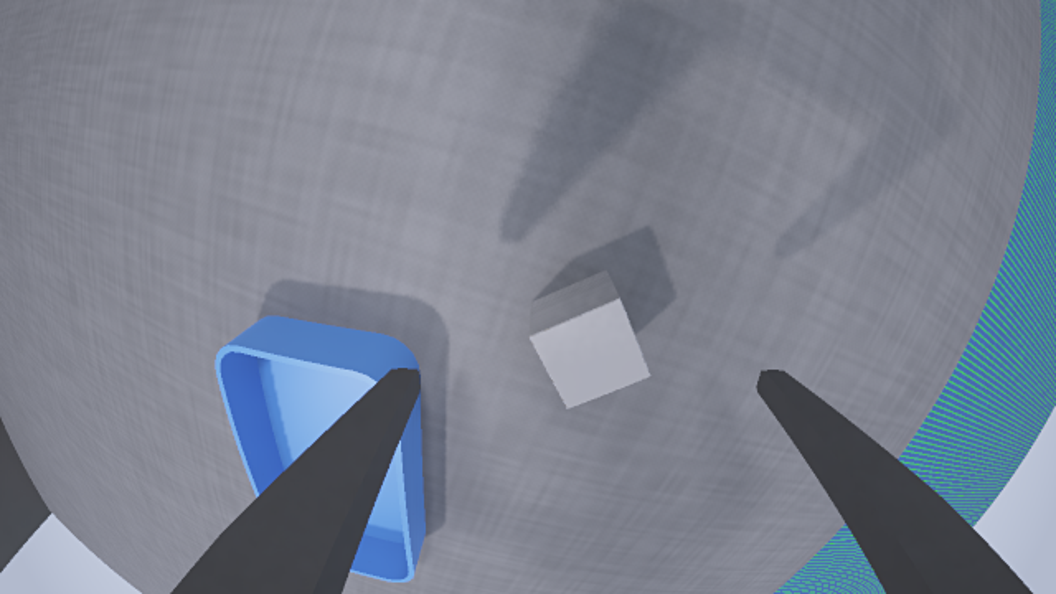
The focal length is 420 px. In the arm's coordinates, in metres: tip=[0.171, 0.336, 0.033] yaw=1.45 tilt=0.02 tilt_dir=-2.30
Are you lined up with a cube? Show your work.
Cube: at (586, 340)
Where the gripper would land: (592, 349)
Error right in the image ≈ -0.002 m
Error up in the image ≈ 0.003 m
Image right, in the arm's axes = (cos(yaw), sin(yaw)) = (cos(1.45), sin(1.45)) = (0.121, 0.993)
Image up, in the arm's axes = (-sin(yaw), cos(yaw)) = (-0.993, 0.121)
Move = error right * image right + error up * image up = -0.002 * (0.121, 0.993) + 0.003 * (-0.993, 0.121) = (-0.003, -0.002) m
Goal = tip + move = (0.171, 0.336) + (-0.003, -0.002) = (0.168, 0.334) m
Distance to move = sqrt((-0.003)^2 + (-0.002)^2) = 0.004 m
Lined up (within 0.02 m)? 0.004 < 0.02, so yes
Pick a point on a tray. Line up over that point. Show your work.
Tray: at (307, 405)
Where the gripper would land: (592, 349)
Error right in the image ≈ -0.119 m
Error up in the image ≈ -0.049 m
Image right, in the arm's axes = (cos(yaw), sin(yaw)) = (cos(1.45), sin(1.45)) = (0.121, 0.993)
Image up, in the arm's axes = (-sin(yaw), cos(yaw)) = (-0.993, 0.121)
Move = error right * image right + error up * image up = -0.119 * (0.121, 0.993) + (-0.049) * (-0.993, 0.121) = (0.034, -0.124) m
Goal = tip + move = (0.171, 0.336) + (0.034, -0.124) = (0.205, 0.212) m
Distance to move = sqrt(0.034^2 + (-0.124)^2) = 0.129 m
Already lined up (within 0.02 m)? 0.129 >= 0.02, so no
